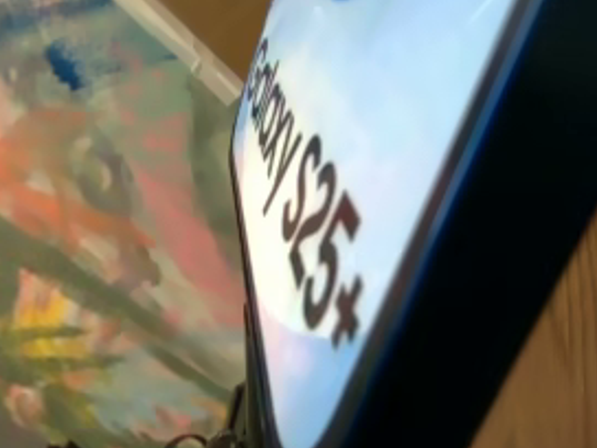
farther from lens, the phone @ (440,93) or the spot at (62,16): spot at (62,16)
